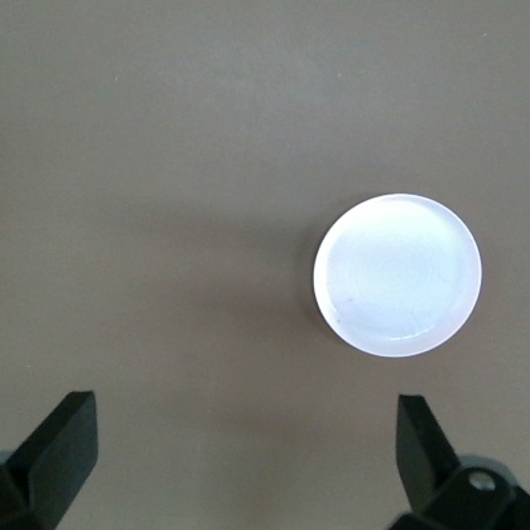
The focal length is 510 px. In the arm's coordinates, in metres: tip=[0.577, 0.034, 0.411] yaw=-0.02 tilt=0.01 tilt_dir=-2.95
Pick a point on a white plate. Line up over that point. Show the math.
White plate: at (398, 268)
Going straight down, the gripper lands at: (277, 229)
Error right in the picture ~ 0.134 m
Error up in the picture ~ -0.043 m
Picture right, in the arm's axes = (cos(yaw), sin(yaw)) = (cos(-0.02), sin(-0.02)) = (1.000, -0.020)
Picture up, in the arm's axes = (-sin(yaw), cos(yaw)) = (0.020, 1.000)
Move = error right * picture right + error up * picture up = 0.134 * (1.000, -0.020) + (-0.043) * (0.020, 1.000) = (0.133, -0.046) m
Goal = tip + move = (0.577, 0.034) + (0.133, -0.046) = (0.710, -0.012) m
Distance to move = sqrt(0.133**2 + (-0.046)**2) = 0.141 m
Lined up before the move (within 0.02 m)? 0.141 >= 0.02, so no
